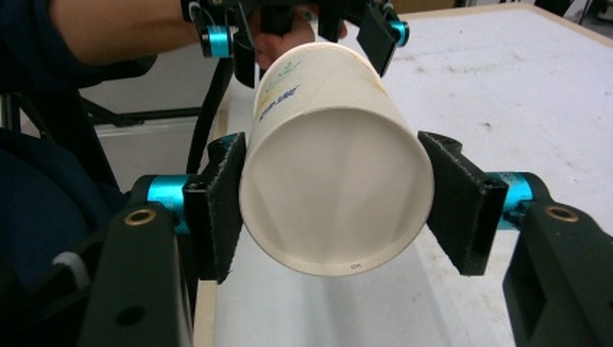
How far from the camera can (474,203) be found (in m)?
0.074

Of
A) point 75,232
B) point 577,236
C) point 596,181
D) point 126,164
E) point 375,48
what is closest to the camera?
point 577,236

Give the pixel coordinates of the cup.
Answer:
[333, 188]

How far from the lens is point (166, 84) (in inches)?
63.19

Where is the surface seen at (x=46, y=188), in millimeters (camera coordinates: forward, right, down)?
(285, -237, 14)

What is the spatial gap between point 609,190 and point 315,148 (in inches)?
11.12

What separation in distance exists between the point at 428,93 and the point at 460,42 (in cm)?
16.0

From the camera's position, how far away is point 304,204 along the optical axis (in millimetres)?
87

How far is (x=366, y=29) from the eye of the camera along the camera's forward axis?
0.187 meters

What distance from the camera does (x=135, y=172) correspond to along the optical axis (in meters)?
1.181

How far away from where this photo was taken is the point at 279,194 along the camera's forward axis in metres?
0.087

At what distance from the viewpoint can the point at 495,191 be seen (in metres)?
0.071

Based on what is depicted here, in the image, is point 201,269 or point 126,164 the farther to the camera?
point 126,164

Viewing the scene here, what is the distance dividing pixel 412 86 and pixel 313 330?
297mm

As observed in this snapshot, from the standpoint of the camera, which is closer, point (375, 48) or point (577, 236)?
point (577, 236)

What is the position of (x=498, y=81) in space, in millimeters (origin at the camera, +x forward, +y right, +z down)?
(367, 226, -107)

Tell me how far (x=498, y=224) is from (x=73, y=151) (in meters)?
0.526

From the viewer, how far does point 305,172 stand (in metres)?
0.083
